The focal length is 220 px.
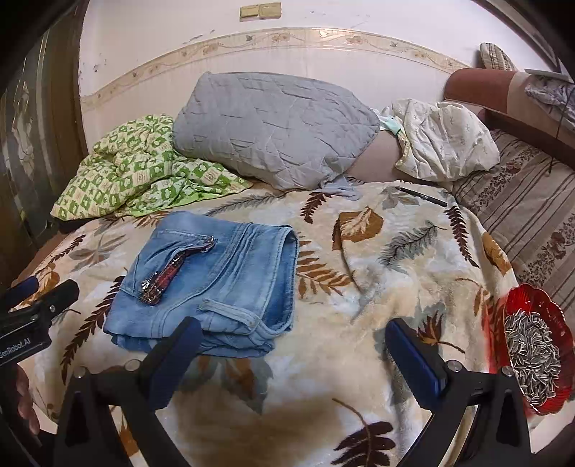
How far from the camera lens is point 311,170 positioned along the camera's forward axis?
477 mm

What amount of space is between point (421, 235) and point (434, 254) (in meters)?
0.06

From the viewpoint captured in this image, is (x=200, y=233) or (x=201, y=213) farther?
(x=201, y=213)

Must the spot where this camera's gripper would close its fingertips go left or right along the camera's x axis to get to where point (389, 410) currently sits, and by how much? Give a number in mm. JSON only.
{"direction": "right", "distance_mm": 92}

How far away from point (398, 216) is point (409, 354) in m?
0.42

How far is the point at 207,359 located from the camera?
0.665ft

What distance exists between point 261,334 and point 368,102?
960 millimetres

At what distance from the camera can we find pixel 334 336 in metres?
0.23

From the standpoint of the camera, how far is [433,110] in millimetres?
498

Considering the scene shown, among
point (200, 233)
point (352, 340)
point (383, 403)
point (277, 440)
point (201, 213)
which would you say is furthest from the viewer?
point (201, 213)

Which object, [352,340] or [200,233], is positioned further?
[200,233]

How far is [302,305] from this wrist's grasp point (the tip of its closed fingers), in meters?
0.14

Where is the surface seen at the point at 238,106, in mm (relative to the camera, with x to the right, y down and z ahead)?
(-147, -409, 505)

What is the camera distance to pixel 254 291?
8.20 inches

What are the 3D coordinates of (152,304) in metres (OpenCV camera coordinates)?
(-0.144, 0.054, 0.194)

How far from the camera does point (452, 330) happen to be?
0.695 ft

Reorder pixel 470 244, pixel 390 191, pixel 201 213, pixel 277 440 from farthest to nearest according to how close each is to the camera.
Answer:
1. pixel 390 191
2. pixel 201 213
3. pixel 470 244
4. pixel 277 440

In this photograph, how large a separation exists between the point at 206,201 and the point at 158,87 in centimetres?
78.0

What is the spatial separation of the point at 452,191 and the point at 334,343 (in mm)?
621

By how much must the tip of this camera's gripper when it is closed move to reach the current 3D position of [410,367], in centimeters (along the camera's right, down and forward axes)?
(5.0, 1.2, -5.5)

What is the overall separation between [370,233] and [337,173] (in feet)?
0.75

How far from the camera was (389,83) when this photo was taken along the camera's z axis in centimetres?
65.9

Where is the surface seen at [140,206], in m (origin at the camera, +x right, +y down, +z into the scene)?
(-0.404, -0.128, 0.484)

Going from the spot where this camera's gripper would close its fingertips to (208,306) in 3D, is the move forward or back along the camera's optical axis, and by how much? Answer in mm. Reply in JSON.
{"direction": "forward", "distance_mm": 45}

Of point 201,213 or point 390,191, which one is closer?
point 201,213

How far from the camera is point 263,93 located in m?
0.51

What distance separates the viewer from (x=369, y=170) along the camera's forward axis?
0.61 m
